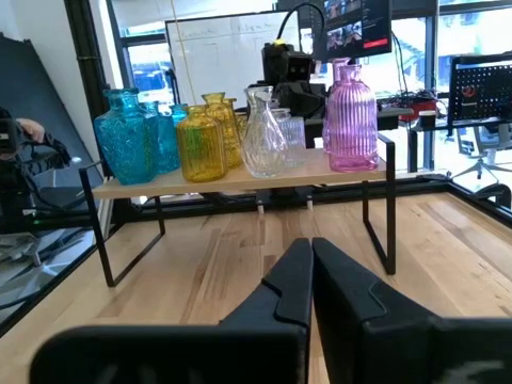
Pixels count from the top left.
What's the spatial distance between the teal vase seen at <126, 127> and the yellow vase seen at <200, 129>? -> 9.7 centimetres.
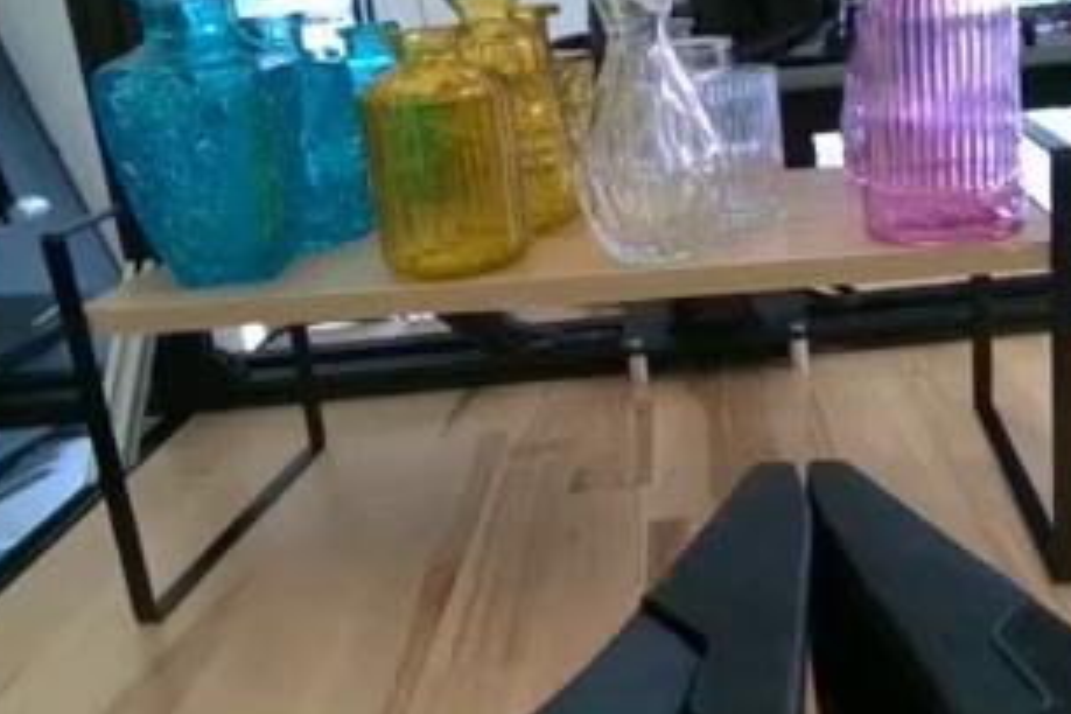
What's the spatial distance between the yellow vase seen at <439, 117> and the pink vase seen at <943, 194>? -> 19.9 centimetres.
